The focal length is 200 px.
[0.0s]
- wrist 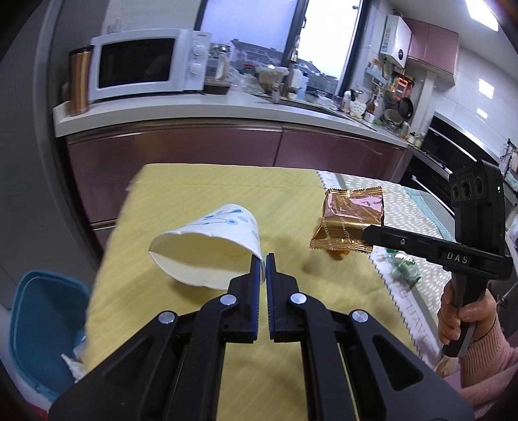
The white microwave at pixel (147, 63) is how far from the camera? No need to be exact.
About 46 centimetres.
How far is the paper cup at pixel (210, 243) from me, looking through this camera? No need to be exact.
About 14 centimetres.
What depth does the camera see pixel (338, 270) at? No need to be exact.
About 24 centimetres.
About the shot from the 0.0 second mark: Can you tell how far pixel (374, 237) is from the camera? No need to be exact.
About 17 centimetres.
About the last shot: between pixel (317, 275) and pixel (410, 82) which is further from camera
Pixel (410, 82).
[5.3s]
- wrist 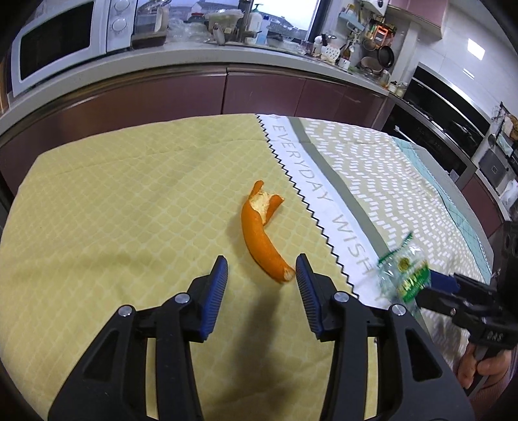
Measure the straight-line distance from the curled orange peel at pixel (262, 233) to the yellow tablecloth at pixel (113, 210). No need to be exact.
About 12 centimetres.
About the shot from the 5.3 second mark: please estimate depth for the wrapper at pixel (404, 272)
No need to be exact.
About 14 centimetres.
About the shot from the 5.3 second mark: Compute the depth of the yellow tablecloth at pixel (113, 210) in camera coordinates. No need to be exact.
About 13 centimetres.
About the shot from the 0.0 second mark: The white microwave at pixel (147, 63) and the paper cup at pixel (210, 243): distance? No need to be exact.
About 70 centimetres.
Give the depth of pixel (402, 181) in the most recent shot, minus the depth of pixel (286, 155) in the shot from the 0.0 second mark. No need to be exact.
-48 centimetres.
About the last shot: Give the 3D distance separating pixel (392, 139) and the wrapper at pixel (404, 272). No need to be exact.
About 37 centimetres.
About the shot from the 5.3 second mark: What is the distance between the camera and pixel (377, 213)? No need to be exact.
About 21 centimetres.
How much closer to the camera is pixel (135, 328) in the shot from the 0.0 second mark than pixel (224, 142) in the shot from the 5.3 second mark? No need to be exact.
9 centimetres.
